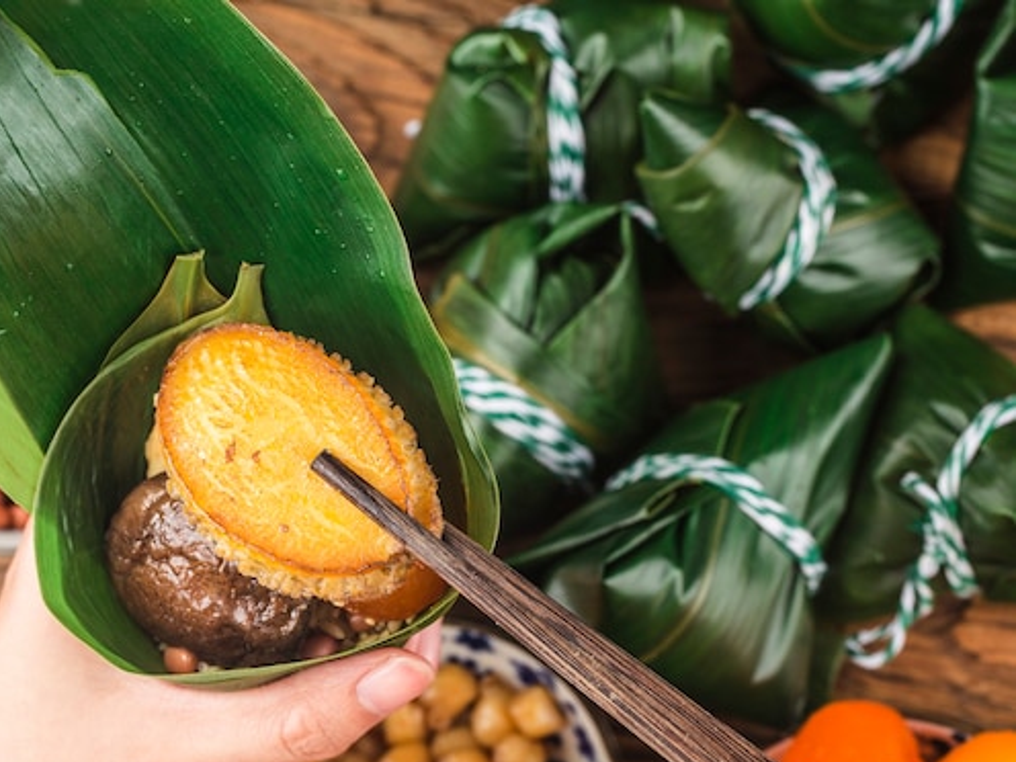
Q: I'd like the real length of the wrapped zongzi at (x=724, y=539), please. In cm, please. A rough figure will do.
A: 10 centimeters, roughly.
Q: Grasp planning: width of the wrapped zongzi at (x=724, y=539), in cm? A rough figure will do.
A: Around 7 centimeters across.
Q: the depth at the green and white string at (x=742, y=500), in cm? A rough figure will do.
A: About 51 centimeters from the camera.
